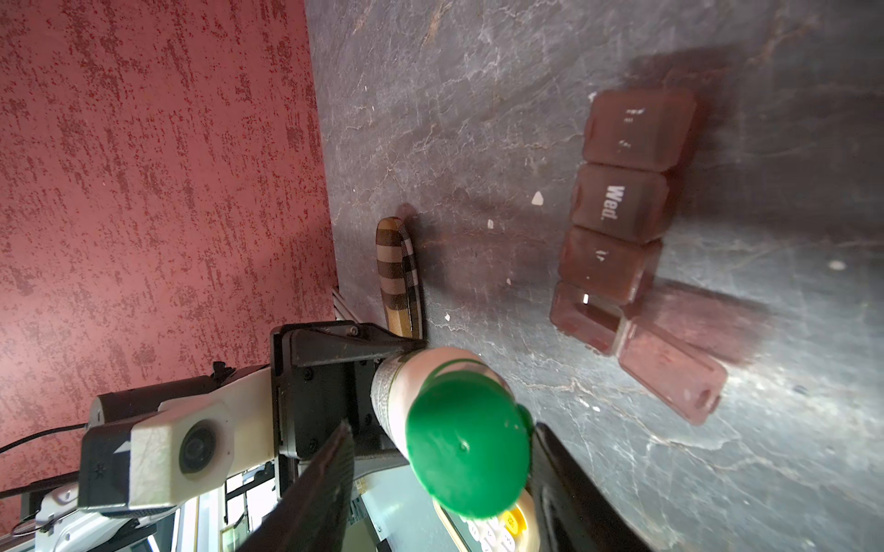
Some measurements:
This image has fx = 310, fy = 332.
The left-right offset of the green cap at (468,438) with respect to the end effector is 0.009 metres right.
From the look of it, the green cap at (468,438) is 0.081 metres from the camera.
